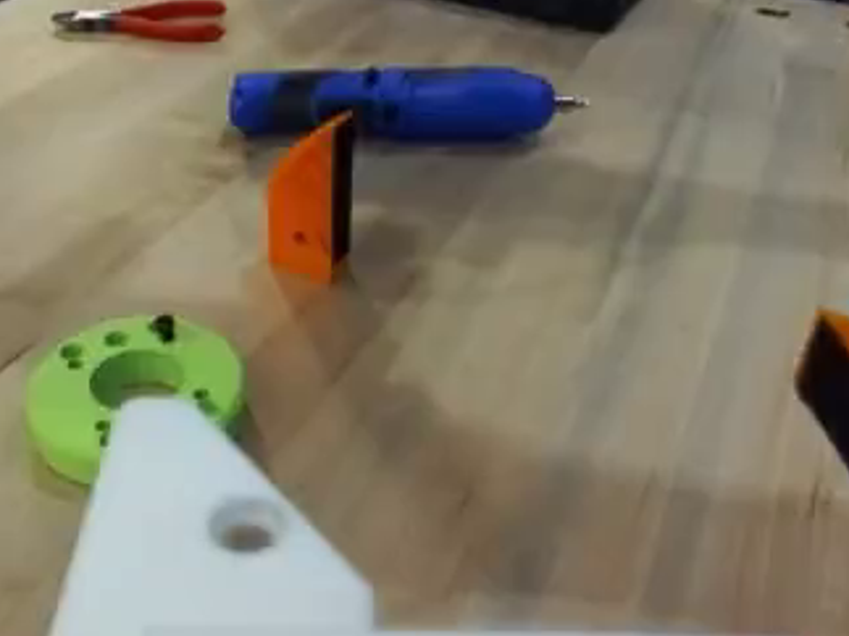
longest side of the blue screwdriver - 9.5 in
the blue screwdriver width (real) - 1.7 in
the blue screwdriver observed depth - 23.2 in
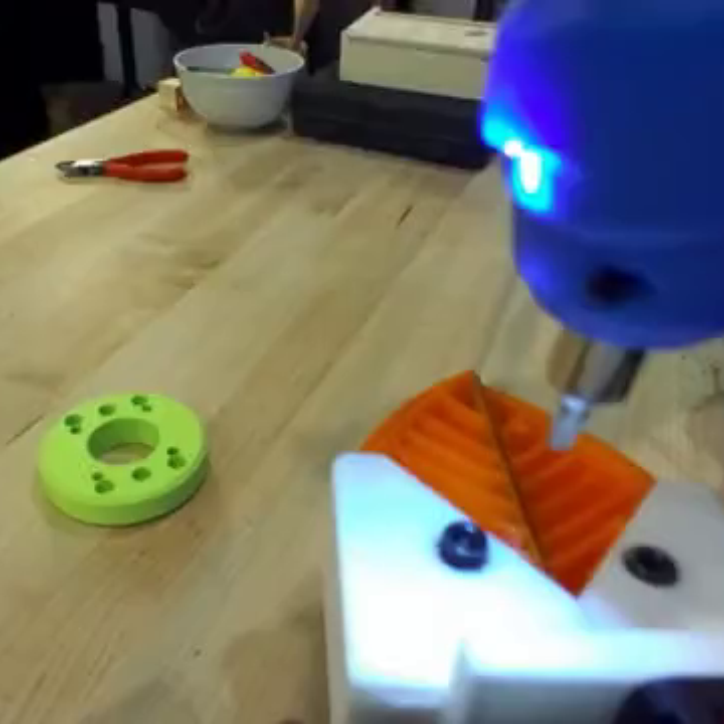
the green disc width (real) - 3.4 in
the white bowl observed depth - 32.1 in
